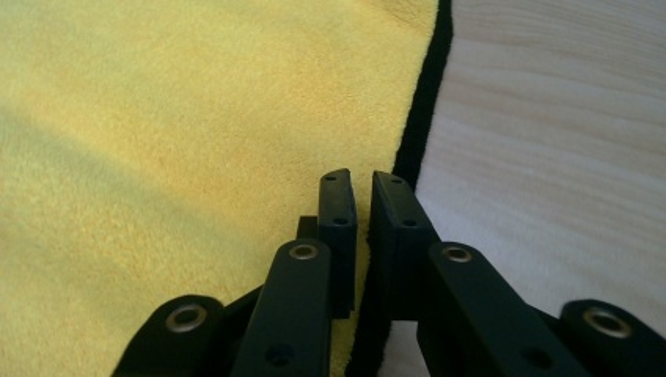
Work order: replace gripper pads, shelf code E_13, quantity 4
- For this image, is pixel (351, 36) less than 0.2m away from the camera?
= Yes.
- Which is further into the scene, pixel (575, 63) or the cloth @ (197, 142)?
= pixel (575, 63)
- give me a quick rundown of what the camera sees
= A fuzzy yellow cloth with a black border covers the left side, and a pale wood-grain surface shows on the right. Two black gripper fingers reach in from the bottom, over the cloth's edge, with a narrow gap between them.
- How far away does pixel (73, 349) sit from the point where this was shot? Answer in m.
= 0.082
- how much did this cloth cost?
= Can't tell the cloth's price from a photo.
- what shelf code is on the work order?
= E_13
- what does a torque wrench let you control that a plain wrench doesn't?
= how tightly a fastener is turned
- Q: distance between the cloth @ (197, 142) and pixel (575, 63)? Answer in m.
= 0.165
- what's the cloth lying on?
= The cloth is lying on a pale surface with a wood-grain look.
